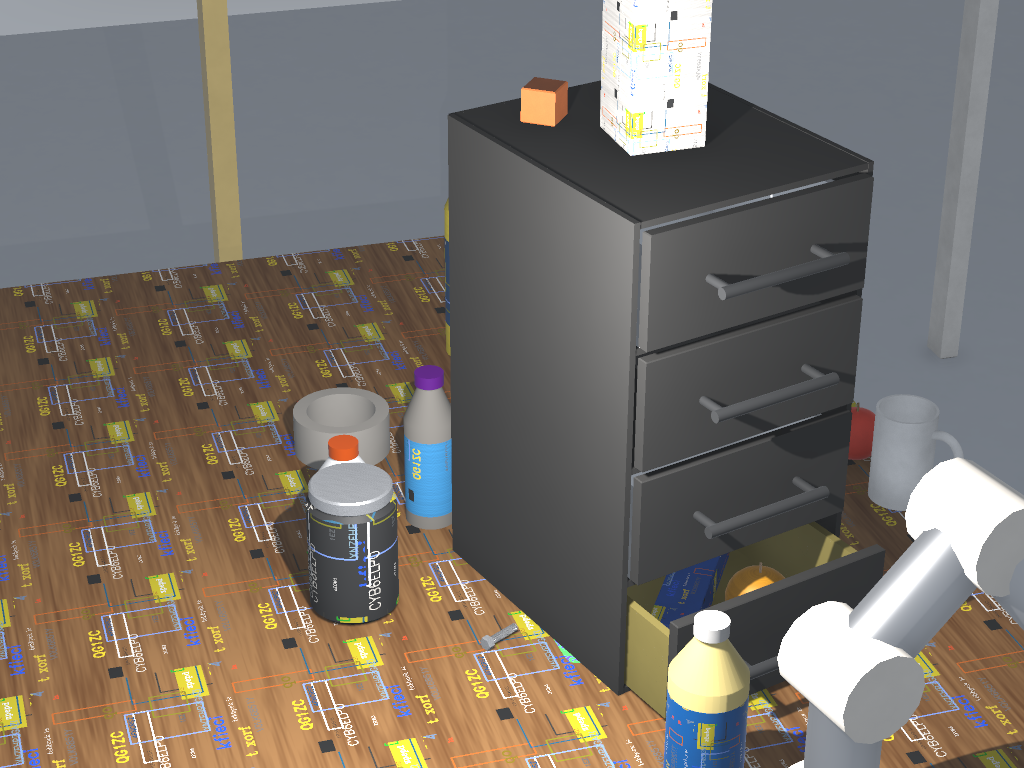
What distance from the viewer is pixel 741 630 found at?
1858 millimetres

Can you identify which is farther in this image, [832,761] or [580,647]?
[580,647]

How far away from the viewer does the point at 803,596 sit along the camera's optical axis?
6.188 ft

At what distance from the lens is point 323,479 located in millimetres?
1986

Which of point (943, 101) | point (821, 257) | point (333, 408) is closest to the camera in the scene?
point (821, 257)

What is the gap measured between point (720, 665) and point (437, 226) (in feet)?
11.180

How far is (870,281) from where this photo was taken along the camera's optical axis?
4.783 meters

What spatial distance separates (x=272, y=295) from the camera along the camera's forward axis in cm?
266.1

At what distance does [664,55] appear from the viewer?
1.789m

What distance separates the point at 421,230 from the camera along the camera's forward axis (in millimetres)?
5028

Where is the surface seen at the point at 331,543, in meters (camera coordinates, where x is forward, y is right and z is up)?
(1.966, -0.170, -0.150)

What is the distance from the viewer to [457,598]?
2053mm

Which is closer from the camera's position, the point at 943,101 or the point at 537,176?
the point at 537,176

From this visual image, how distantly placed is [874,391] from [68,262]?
188.7cm

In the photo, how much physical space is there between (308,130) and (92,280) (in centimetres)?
296.6

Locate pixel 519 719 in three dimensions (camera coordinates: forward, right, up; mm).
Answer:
(1882, 7, -303)

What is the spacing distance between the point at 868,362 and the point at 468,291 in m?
2.591
